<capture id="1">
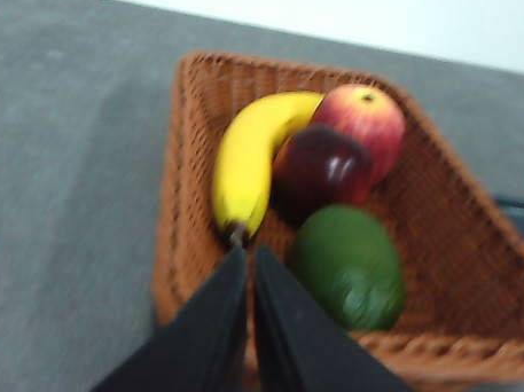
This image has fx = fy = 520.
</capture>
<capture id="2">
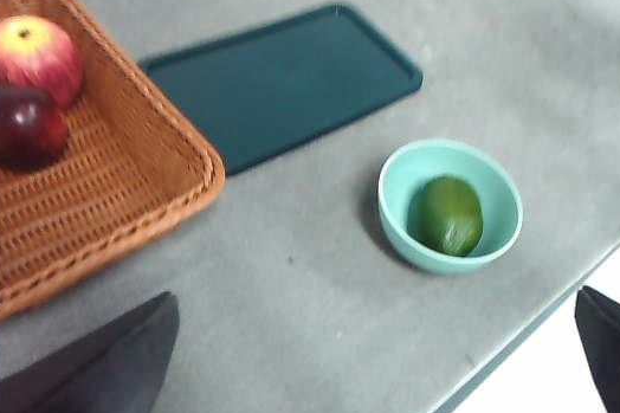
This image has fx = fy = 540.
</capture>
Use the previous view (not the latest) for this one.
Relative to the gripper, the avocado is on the right.
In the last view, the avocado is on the right.
